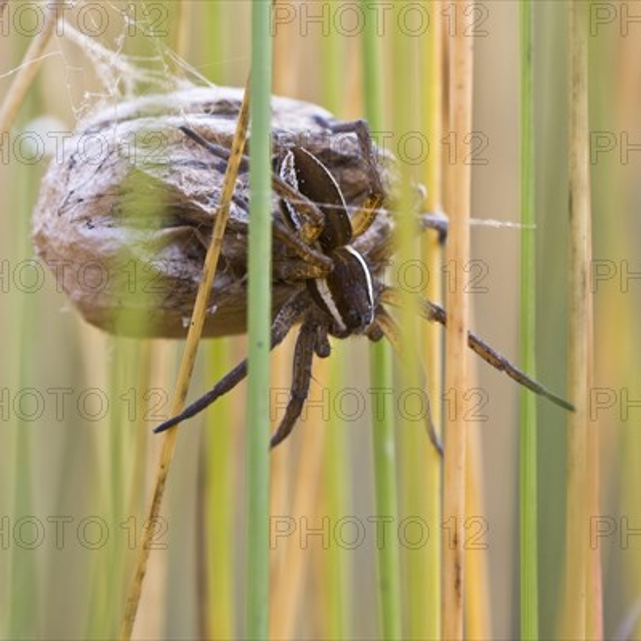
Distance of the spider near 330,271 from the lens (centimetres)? 21.7 centimetres
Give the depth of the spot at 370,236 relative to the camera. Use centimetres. 22.7 centimetres
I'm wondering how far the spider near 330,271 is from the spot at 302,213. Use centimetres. 0.8 centimetres
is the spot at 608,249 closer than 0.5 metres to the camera yes
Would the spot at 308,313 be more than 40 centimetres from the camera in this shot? no
